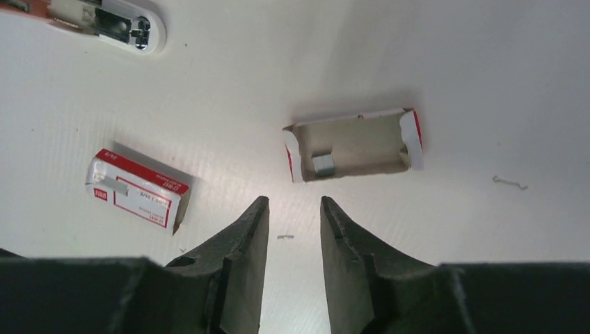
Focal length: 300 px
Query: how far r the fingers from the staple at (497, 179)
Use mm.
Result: 132 millimetres
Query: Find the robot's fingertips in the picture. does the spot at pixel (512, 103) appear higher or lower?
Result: higher
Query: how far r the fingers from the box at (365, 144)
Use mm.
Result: 68 millimetres
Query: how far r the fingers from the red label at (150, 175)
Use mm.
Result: 116 millimetres
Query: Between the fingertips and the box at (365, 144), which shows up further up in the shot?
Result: the box at (365, 144)
